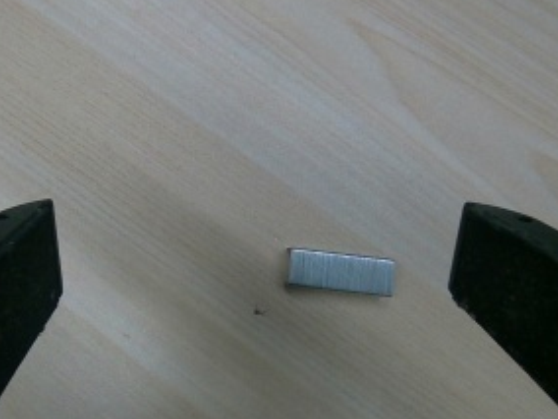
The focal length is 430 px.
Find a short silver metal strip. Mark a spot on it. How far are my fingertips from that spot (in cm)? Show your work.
Where the fingertips would meet: pixel (251, 215), depth ~ 11.2 cm
Short silver metal strip: pixel (340, 272), depth ~ 14.3 cm
Ahead = object depth - fingertip depth = 14.3 - 11.2 = 3.1 cm
Right of the fingertips ~ 3.2 cm
Down from the fingertips ~ 2.1 cm
Distance = sqrt(ahead**2 + right**2 + down**2) = sqrt(3.1**2 + 3.2**2 + 2.1**2) = 4.9 cm
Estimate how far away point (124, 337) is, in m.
0.145
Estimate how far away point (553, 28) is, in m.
0.167
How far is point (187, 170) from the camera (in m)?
0.155
